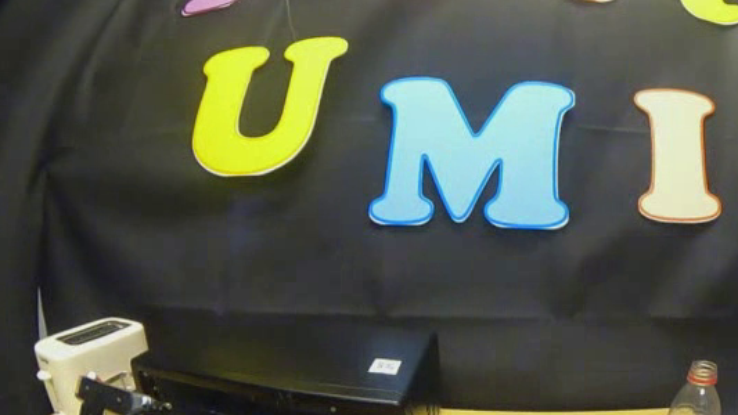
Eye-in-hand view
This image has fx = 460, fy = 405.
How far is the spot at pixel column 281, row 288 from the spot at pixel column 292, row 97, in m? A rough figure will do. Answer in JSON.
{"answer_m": 0.37}

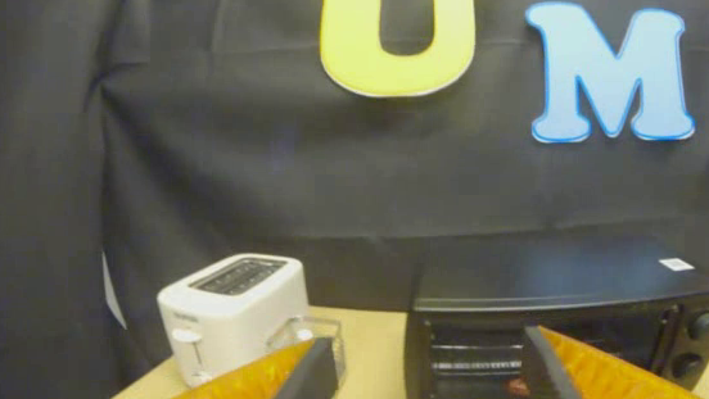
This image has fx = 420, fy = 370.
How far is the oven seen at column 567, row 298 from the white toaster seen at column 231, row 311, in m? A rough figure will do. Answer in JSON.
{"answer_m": 0.39}

